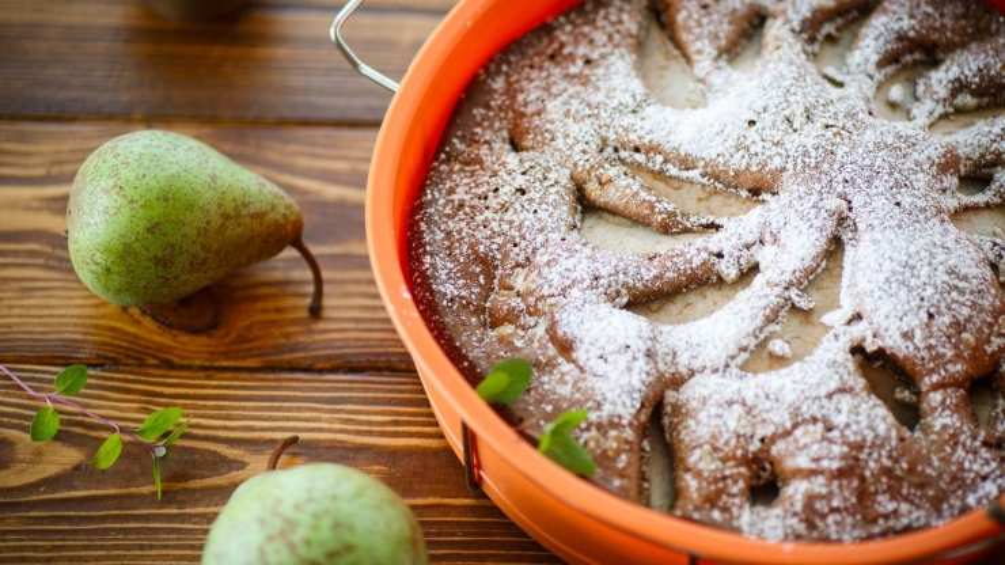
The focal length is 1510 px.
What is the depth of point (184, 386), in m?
0.604
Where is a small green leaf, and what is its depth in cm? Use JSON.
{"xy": [567, 443], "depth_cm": 48.8}
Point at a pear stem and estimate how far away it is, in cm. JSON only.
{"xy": [315, 273], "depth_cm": 61.8}
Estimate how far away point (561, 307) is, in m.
0.530
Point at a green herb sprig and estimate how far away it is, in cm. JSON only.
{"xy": [556, 431], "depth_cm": 48.7}
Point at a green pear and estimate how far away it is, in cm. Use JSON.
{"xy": [173, 220], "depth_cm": 58.1}
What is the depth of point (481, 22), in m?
0.583
